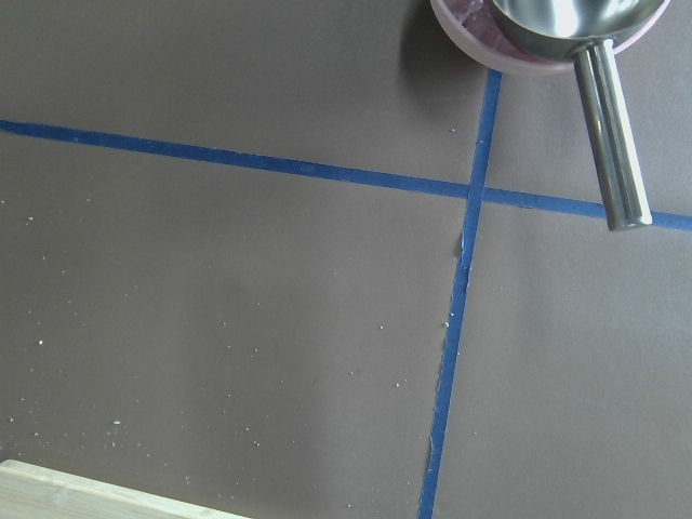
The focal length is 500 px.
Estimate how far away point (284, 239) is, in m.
0.358
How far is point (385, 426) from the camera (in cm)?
36.0
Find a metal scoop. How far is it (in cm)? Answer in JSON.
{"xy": [577, 31], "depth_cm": 26.0}
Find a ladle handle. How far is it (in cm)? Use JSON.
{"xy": [611, 137], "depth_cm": 24.5}
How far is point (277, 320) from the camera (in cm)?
36.0
